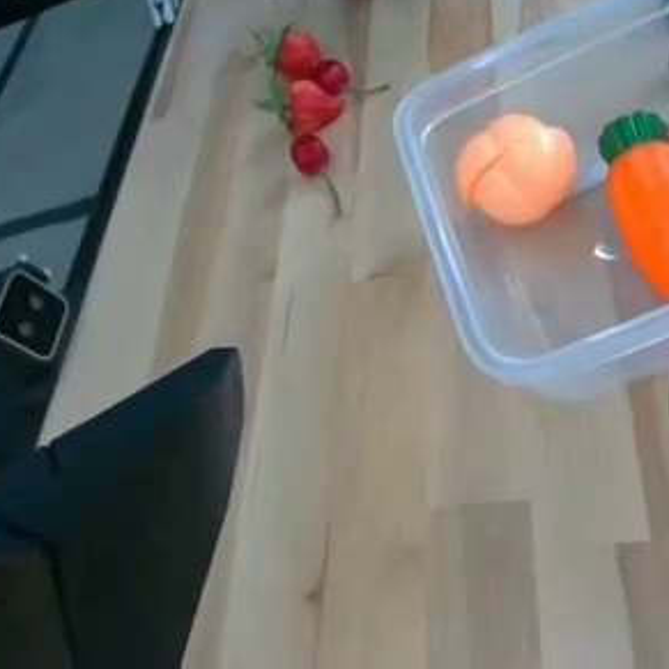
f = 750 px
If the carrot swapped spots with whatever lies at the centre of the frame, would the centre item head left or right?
Right
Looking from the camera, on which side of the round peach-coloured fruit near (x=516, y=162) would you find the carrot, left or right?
Right
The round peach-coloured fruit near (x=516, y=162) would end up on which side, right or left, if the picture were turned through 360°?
Right
